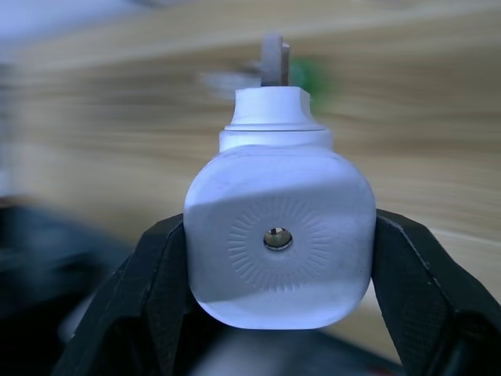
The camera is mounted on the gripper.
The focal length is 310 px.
Longest visible extent of the heater, in centimeters?
Answer: About 9.1 cm.
